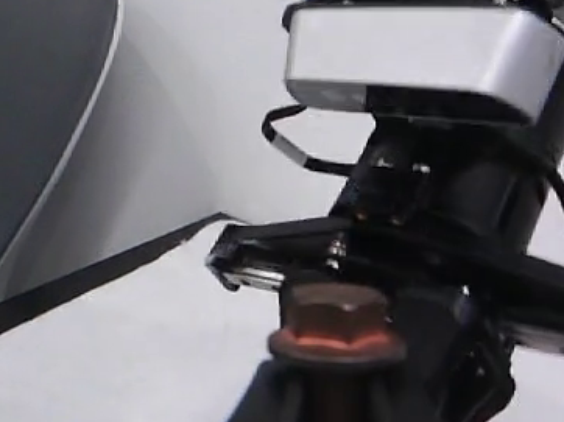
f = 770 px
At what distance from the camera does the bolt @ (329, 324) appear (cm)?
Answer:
10.5cm
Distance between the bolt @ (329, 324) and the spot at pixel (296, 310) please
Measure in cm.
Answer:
0.5cm
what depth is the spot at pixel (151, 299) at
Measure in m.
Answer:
0.672m
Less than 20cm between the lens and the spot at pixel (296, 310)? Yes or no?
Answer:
yes
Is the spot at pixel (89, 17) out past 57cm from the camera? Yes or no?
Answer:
yes
